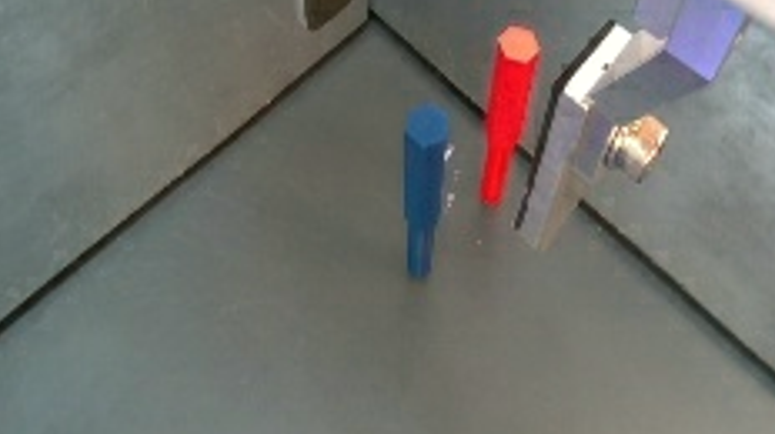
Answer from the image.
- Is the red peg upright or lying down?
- Upright
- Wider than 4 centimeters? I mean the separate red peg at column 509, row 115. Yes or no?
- no
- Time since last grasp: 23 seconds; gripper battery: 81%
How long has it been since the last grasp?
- 23 seconds
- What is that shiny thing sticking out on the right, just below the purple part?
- It looks like a brass-coloured bolt with a hexagonal head.
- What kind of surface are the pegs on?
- A smooth, dark grey surface
